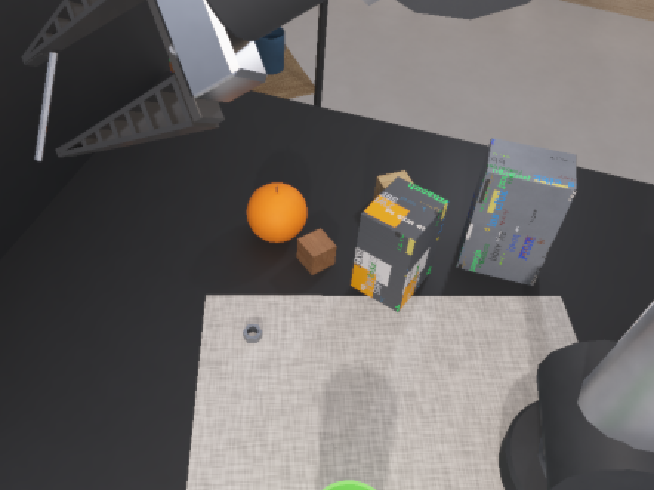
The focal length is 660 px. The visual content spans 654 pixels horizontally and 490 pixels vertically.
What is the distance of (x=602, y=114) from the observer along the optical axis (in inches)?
101.05

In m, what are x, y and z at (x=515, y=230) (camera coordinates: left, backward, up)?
(-0.218, -0.764, 0.018)

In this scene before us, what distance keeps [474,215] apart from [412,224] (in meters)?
0.10

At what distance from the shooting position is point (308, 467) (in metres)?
0.65

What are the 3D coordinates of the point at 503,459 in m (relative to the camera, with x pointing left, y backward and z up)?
(-0.170, -0.647, -0.206)

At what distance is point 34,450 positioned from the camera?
25.38 inches

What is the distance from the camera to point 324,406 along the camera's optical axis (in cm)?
69.6

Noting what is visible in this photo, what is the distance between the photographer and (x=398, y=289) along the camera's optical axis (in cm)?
75.3

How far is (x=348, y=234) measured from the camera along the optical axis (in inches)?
33.95

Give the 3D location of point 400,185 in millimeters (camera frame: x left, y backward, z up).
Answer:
(-83, -744, 67)

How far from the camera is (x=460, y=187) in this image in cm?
93.8

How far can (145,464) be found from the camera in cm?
64.3

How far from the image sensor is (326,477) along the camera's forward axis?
646 millimetres
